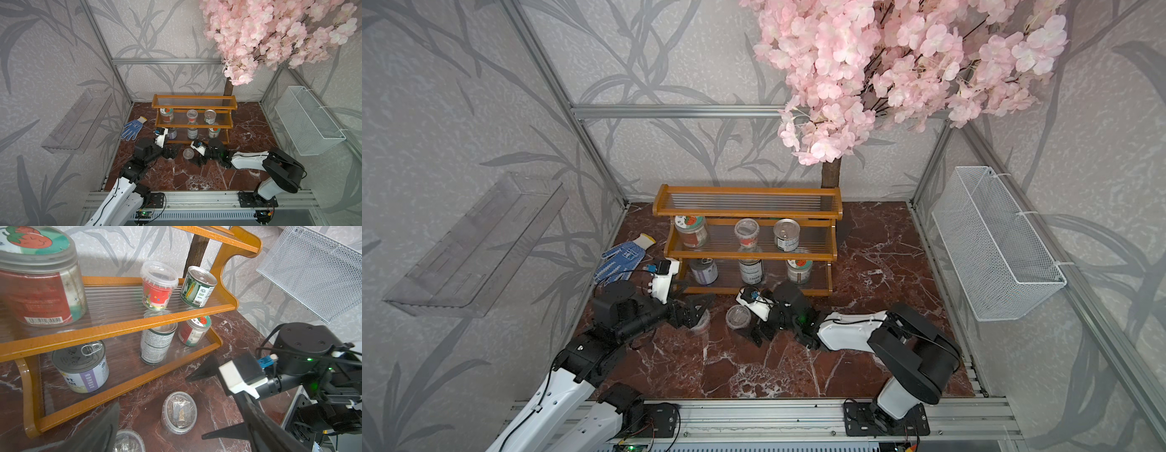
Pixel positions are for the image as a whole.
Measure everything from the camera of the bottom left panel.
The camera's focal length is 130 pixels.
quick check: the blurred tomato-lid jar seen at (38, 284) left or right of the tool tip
left

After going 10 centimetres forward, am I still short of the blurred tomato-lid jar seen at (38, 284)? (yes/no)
no

